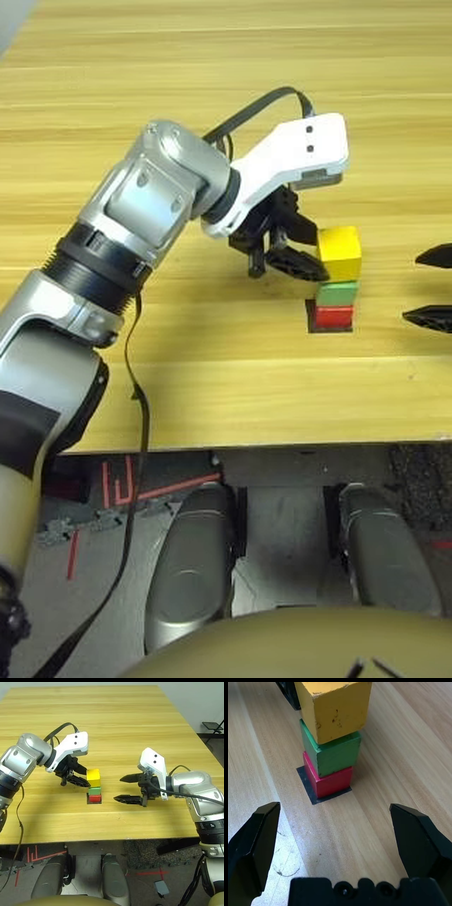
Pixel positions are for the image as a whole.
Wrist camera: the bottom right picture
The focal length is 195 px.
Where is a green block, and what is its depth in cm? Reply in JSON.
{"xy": [331, 751], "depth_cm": 16.1}
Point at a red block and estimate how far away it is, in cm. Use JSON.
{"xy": [328, 779], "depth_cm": 19.2}
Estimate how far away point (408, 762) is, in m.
0.236
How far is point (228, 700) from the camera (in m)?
0.296
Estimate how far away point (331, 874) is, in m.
0.185
